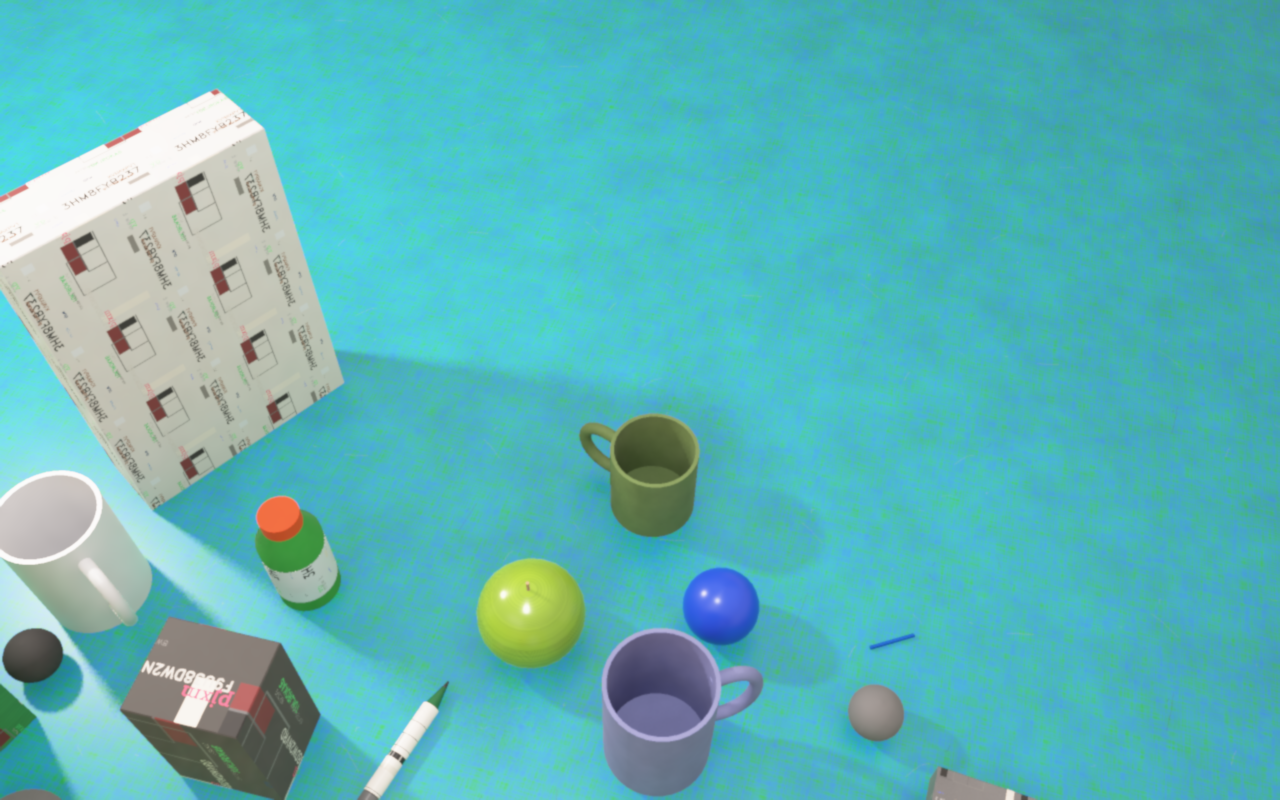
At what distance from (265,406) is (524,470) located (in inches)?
8.87

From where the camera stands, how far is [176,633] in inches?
28.74

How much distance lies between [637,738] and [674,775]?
70 mm

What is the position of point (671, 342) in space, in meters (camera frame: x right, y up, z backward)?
(0.029, 0.053, -1.047)

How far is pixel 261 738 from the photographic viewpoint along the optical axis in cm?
72.7

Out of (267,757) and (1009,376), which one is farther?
(1009,376)

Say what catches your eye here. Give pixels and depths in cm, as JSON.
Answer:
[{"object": "ball", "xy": [876, 712], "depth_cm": 79.6}, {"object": "box", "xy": [223, 708], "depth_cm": 70.0}]

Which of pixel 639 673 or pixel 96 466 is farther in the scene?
pixel 96 466

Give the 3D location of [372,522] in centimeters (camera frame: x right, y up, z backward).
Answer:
(-22.0, -10.1, -92.6)

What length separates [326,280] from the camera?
42.75 inches

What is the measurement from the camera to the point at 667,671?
80.4 cm

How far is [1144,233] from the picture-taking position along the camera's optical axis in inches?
45.03

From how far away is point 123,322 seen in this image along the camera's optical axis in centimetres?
79.2

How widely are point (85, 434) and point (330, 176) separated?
366 millimetres

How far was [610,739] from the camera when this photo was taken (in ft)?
2.486

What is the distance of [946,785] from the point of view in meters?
0.776

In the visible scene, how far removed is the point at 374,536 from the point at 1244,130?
1.026m

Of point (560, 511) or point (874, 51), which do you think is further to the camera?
point (874, 51)
